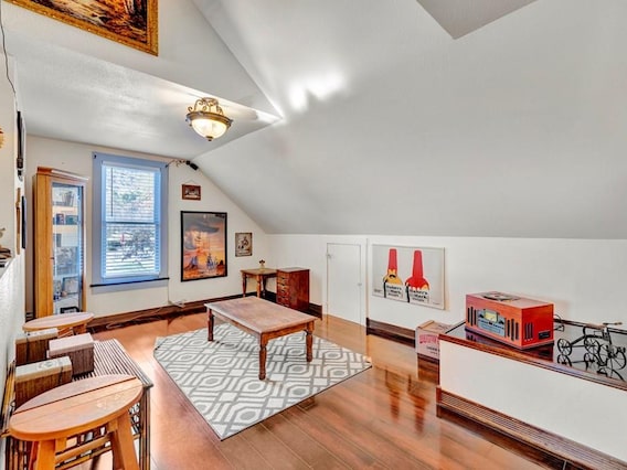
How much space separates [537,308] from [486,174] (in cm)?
111

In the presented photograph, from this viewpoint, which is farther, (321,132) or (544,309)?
(321,132)

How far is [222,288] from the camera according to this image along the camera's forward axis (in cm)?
587

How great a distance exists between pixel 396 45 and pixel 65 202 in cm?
413

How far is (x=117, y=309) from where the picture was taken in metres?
4.74

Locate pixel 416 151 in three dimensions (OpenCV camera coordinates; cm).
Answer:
(91, -73, 268)

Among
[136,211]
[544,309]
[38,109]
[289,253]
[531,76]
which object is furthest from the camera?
[289,253]

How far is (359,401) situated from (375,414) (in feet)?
0.70

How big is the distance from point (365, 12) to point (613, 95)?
4.97ft

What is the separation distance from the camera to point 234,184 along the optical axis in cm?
524

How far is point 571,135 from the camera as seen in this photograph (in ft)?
6.32

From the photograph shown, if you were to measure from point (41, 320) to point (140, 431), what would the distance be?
1701mm

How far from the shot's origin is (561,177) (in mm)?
2216

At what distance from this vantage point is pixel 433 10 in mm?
1560

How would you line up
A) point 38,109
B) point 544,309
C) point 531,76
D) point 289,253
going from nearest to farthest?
point 531,76
point 544,309
point 38,109
point 289,253

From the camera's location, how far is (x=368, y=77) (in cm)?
234

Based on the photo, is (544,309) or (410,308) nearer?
(544,309)

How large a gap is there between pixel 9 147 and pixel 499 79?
331cm

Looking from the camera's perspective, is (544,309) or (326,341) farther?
(326,341)

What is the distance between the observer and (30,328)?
2559mm

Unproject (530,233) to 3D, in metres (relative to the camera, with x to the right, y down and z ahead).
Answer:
(2.05, -0.02, 2.83)

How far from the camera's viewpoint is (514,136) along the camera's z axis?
2119mm

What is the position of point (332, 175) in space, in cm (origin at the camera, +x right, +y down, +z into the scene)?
(24, -70, 364)
